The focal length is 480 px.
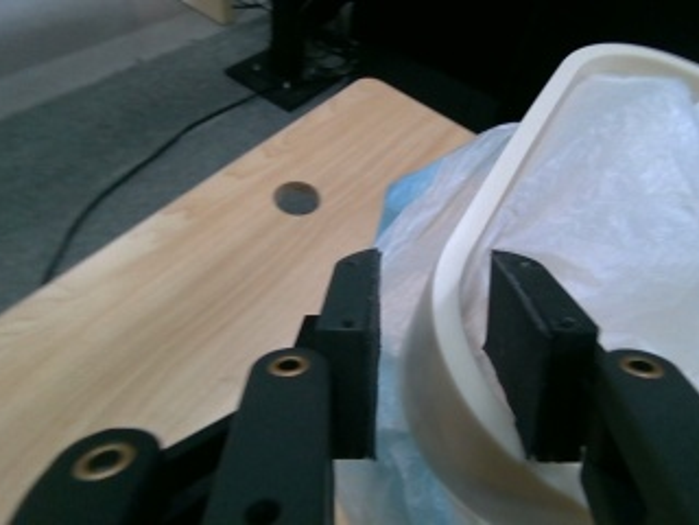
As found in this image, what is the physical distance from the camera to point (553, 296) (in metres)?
0.079

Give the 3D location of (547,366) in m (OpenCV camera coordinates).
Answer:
(0.030, 0.016, 0.070)

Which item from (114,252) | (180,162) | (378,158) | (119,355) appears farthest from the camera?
(180,162)

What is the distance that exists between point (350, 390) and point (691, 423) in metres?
0.047

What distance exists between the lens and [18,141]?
4.586 feet

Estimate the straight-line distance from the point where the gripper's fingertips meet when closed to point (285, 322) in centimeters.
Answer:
32.6

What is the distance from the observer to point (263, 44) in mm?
1834

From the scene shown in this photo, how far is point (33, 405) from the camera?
14.31 inches

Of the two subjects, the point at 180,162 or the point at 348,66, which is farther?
the point at 348,66

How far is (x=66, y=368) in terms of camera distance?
1.252 feet

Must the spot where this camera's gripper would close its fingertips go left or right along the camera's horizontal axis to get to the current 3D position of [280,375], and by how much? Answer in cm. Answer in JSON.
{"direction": "left", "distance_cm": 3.0}

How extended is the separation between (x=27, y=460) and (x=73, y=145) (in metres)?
1.299

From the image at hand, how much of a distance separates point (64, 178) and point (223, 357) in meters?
1.188

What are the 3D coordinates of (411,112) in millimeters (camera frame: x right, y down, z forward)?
(85, -201, 631)

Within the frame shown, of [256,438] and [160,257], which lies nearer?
[256,438]

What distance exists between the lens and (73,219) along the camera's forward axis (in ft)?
4.156

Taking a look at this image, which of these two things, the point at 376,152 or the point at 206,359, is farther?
the point at 376,152

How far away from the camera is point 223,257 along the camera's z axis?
1.507 ft

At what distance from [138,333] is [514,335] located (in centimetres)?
38.3

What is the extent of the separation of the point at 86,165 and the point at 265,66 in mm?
699

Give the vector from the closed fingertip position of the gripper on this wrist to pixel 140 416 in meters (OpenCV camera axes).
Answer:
(-0.174, 0.107, 0.254)

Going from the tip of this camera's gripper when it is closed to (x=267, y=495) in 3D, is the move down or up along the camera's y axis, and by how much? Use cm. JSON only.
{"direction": "down", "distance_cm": 1.6}

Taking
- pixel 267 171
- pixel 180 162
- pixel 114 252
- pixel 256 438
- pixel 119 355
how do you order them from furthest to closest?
1. pixel 180 162
2. pixel 267 171
3. pixel 114 252
4. pixel 119 355
5. pixel 256 438

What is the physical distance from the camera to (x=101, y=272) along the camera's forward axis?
1.429ft

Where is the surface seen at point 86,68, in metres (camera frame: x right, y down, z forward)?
(-0.853, -0.631, 1.621)

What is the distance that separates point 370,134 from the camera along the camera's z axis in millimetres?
593

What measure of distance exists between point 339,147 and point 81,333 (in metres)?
0.329
